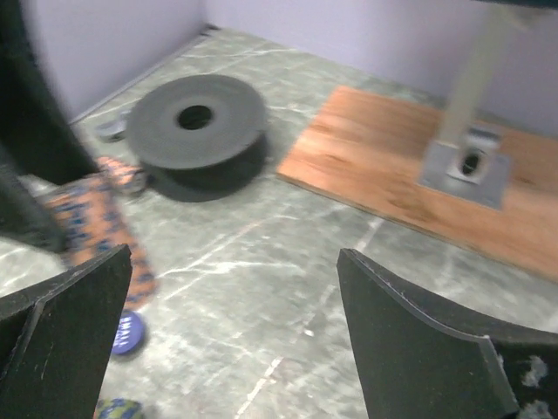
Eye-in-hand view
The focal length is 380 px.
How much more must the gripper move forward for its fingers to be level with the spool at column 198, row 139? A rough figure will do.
0.30 m
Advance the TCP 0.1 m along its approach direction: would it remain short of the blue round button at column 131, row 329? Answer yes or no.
No
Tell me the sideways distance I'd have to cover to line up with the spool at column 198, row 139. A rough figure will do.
Left: 0.06 m
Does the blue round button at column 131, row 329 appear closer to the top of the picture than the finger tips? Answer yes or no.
No
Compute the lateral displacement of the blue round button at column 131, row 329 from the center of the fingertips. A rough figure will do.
Left: 0.12 m
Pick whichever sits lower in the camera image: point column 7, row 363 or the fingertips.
Point column 7, row 363
